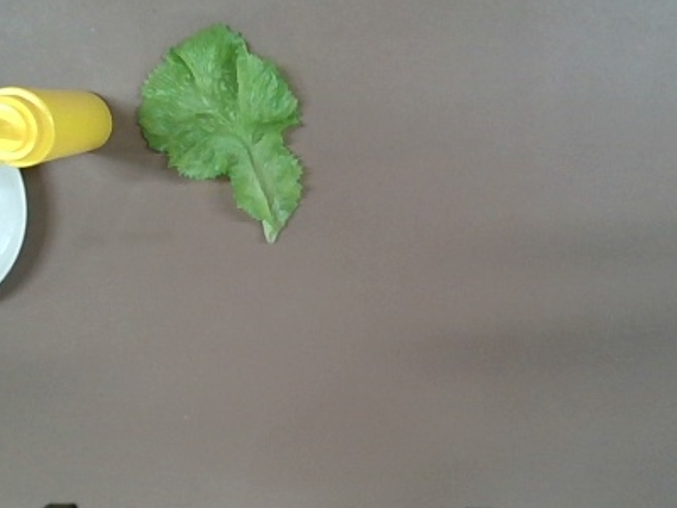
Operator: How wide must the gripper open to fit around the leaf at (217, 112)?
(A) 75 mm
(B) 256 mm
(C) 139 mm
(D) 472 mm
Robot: C
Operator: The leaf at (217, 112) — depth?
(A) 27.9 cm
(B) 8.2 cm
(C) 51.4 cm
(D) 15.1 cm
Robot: C
